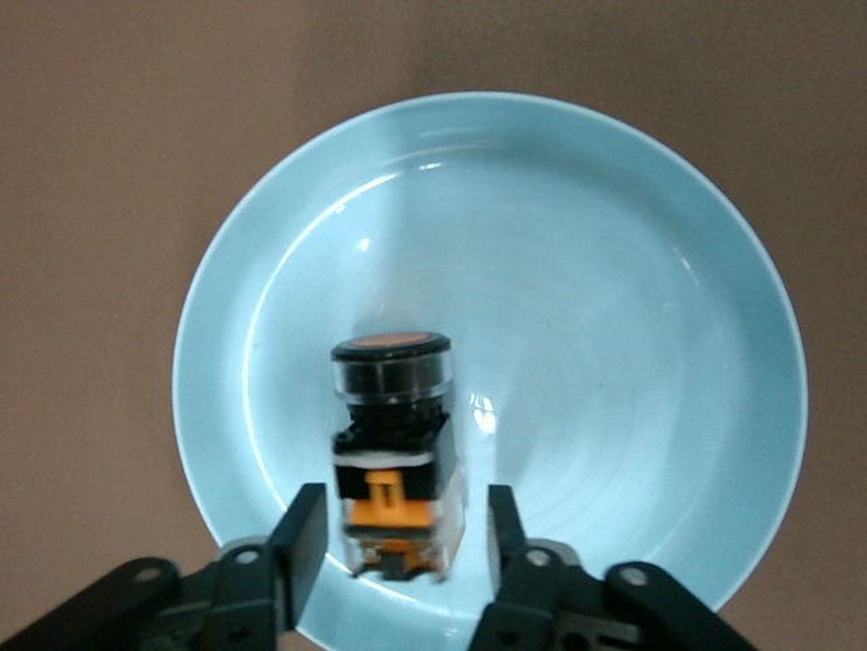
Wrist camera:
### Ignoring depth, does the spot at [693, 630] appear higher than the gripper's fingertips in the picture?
No

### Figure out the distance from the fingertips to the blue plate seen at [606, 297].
Approx. 3.7 inches

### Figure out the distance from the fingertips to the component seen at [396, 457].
Approx. 1.6 inches

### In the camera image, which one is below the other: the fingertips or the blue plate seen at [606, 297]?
The fingertips

